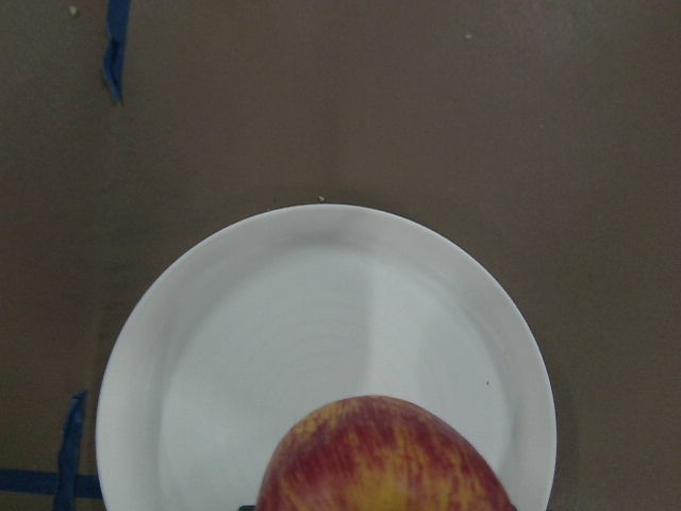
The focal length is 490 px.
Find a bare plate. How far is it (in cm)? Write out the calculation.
Pixel: (319, 320)
Opposite edges: (110, 357), (541, 357)
Size in pixels = 541 - 110 = 431 px
True size ≈ 17.5 cm
Distance from the camera = focal length * true size / size in pixels = 490 * 17.5 / 431 = 19.9 cm
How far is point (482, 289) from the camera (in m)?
0.207
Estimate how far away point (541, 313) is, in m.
0.222
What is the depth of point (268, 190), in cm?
22.4
